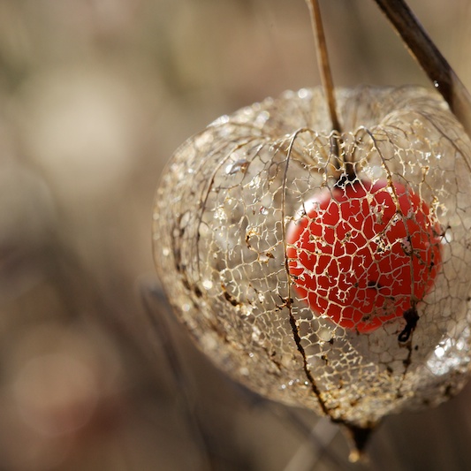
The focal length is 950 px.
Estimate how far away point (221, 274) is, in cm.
9.6
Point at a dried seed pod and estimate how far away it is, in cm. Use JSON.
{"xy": [331, 249], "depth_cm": 9.3}
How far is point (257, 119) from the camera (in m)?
0.109
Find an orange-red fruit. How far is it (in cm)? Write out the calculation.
Pixel: (364, 253)
Edge pixels: (293, 283), (436, 224)
Apparent size = √((436 - 293)² + (283 - 224)²) = 155 px
Physical size ≈ 1.5 cm
Depth = focal length · physical size / apparent size = 950 · 1.5 / 155 = 9.2 cm
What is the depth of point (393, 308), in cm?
9.2
